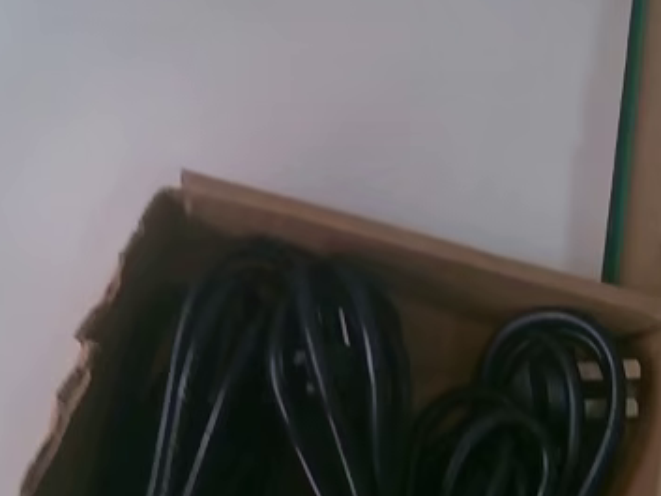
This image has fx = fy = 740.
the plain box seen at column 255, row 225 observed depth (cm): 25
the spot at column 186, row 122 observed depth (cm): 31
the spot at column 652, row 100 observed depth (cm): 33
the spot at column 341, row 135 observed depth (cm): 32
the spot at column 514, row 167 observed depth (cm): 33
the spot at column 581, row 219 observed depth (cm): 33
